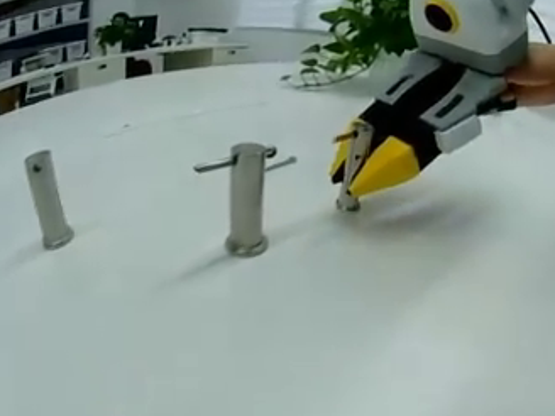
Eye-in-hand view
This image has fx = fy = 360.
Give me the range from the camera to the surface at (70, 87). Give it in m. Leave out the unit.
2.608

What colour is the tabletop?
White

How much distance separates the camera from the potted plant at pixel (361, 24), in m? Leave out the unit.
0.761

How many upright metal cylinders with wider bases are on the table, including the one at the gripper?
Three

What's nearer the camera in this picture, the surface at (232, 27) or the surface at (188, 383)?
surface at (188, 383)

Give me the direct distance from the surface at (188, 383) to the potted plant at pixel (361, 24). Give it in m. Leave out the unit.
0.841

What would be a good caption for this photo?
A hand-held gripper reaches for a metal pin standing on a table in an office.

